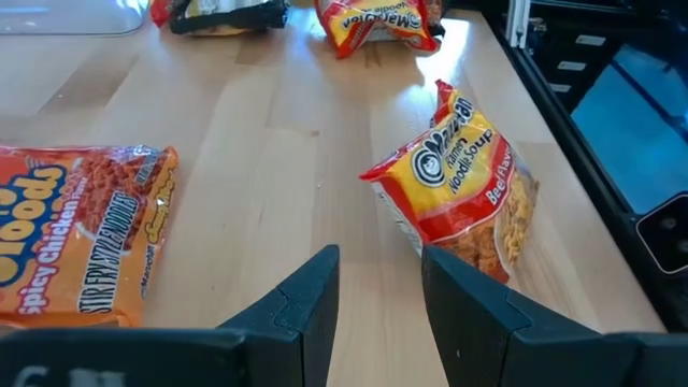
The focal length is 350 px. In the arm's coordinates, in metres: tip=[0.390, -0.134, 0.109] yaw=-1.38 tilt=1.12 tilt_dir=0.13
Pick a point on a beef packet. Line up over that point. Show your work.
Beef packet: pixel (463, 176)
Going straight down, the gripper lands at: (339, 370)
Offset right in the image ≈ 0.069 m
Offset up in the image ≈ 0.098 m
Image right, in the arm's axes = (cos(yaw), sin(yaw)) = (cos(-1.38), sin(-1.38)) = (0.190, -0.982)
Image up, in the arm's axes = (-sin(yaw), cos(yaw)) = (0.982, 0.190)
Move = offset right * image right + offset up * image up = 0.069 * (0.190, -0.982) + 0.098 * (0.982, 0.190) = (0.109, -0.049) m
Target = tip + move = (0.390, -0.134) + (0.109, -0.049) = (0.499, -0.183) m
Length of the move = sqrt(0.109^2 + (-0.049)^2) = 0.120 m
Lined up to begin with (within 0.02 m)? 0.120 >= 0.02, so no
